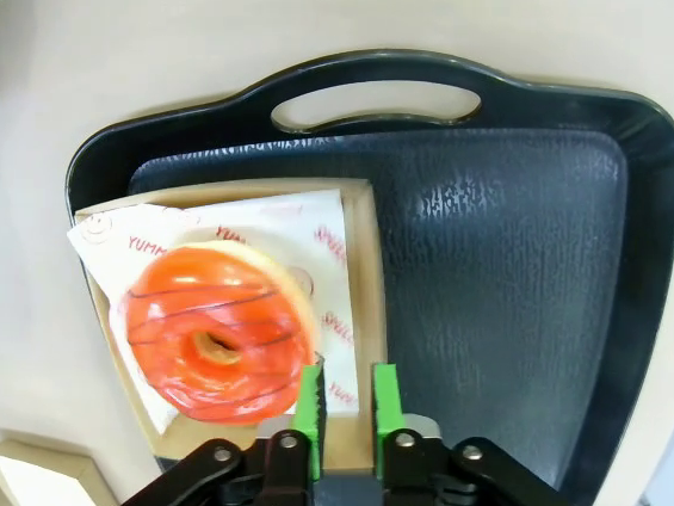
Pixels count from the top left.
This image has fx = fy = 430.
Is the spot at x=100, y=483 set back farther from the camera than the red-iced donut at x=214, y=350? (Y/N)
Y.
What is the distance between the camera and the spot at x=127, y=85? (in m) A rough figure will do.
0.17 meters.
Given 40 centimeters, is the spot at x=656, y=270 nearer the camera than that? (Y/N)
Y.
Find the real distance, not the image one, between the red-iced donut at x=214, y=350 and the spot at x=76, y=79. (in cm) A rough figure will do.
14 centimeters.
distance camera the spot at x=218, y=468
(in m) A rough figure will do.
0.09 meters.
